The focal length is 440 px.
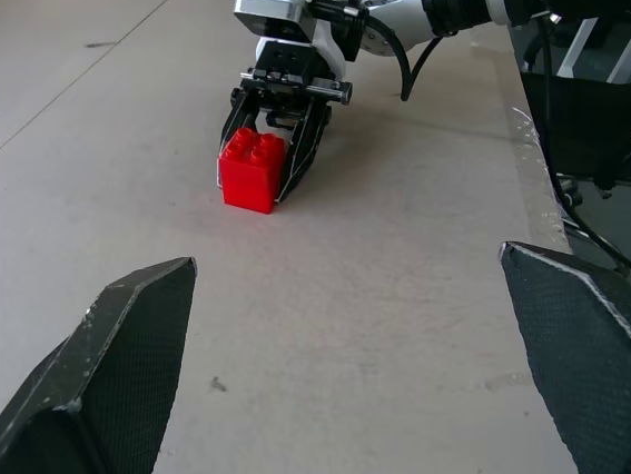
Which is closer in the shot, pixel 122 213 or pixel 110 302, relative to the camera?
pixel 110 302

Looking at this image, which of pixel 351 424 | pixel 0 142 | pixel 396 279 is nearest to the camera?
pixel 351 424

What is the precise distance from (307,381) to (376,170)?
0.170 m

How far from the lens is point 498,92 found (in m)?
0.398

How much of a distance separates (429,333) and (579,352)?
164 millimetres

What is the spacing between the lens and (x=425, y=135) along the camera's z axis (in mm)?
353

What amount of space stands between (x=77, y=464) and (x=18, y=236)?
261mm

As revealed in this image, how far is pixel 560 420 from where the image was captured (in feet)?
0.258

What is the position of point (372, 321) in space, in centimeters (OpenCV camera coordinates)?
(3.1, 4.5, 23.7)

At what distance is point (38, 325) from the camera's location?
0.230m

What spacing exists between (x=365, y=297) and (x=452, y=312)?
48 millimetres

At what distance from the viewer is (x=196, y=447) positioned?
19.0 cm

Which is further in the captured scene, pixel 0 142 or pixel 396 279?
pixel 0 142

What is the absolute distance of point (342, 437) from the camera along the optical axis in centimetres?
19.5

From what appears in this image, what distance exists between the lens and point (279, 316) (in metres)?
0.237

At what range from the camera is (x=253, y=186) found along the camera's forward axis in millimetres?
279

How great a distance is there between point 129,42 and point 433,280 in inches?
15.42

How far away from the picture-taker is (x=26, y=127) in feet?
1.141

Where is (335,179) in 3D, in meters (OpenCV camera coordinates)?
(0.014, -0.041, 0.317)

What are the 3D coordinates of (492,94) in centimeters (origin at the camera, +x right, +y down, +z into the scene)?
(15.9, -12.9, 39.6)

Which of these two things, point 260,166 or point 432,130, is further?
point 432,130

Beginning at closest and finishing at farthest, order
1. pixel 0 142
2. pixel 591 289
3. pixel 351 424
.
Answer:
pixel 591 289 → pixel 351 424 → pixel 0 142
